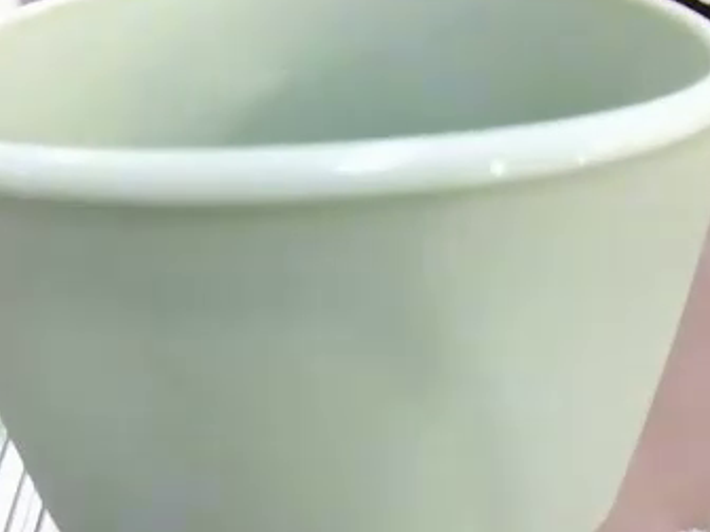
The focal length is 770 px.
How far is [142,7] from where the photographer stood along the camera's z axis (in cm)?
10.1

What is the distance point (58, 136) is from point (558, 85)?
6.6 centimetres

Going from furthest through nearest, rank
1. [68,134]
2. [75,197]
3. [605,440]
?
[68,134], [605,440], [75,197]

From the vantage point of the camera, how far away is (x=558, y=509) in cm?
7.0

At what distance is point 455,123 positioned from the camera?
0.11 meters

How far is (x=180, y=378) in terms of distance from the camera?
0.174 feet

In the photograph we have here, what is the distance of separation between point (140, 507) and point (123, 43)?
2.59 inches

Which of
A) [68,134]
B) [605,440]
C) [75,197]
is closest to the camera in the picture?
[75,197]

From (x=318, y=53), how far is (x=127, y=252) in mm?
73

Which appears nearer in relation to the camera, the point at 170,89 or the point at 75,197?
the point at 75,197

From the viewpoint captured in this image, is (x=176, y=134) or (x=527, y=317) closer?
(x=527, y=317)

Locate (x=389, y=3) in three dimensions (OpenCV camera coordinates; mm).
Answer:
(5, -39, 109)

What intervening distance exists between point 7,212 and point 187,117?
6.5cm

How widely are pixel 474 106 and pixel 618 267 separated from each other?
5.9cm

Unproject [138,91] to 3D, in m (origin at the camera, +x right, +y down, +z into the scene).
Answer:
(-0.030, -0.025, 0.104)

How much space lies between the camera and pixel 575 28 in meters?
0.09

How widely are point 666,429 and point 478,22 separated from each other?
578 mm

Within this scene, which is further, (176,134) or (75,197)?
(176,134)

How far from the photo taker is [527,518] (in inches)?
2.68

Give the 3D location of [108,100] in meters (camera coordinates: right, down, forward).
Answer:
(-0.034, -0.023, 0.101)

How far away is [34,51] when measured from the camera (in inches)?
3.51

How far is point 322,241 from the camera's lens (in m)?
0.05

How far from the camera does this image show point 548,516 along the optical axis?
70 mm
